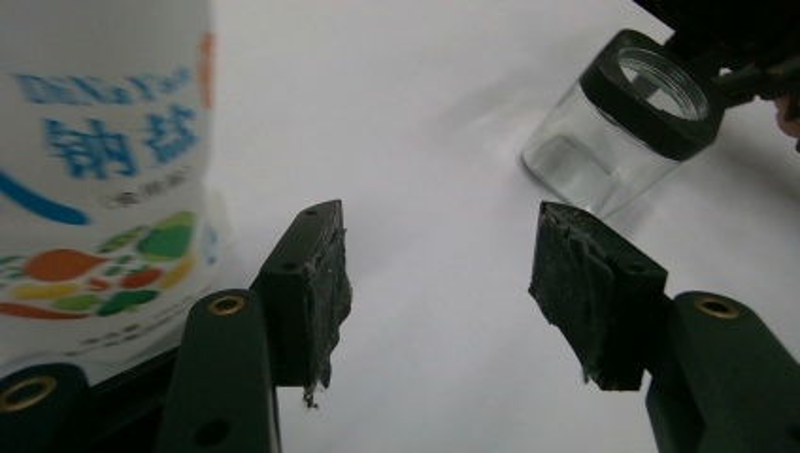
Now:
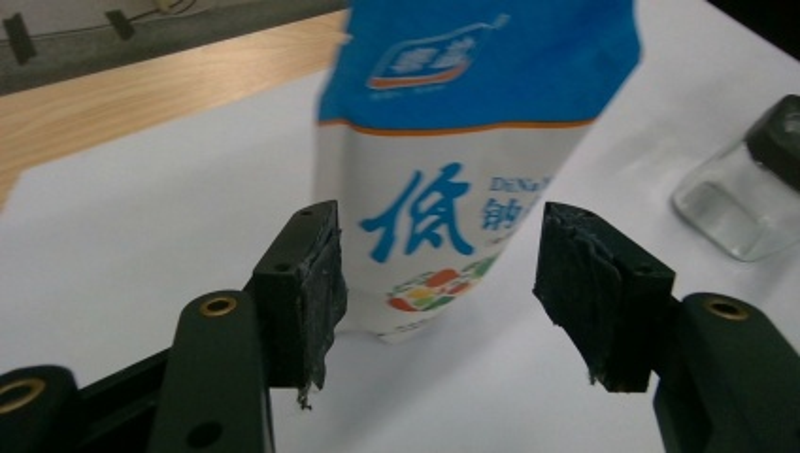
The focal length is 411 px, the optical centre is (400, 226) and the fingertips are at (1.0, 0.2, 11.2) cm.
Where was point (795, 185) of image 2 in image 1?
[640, 135]
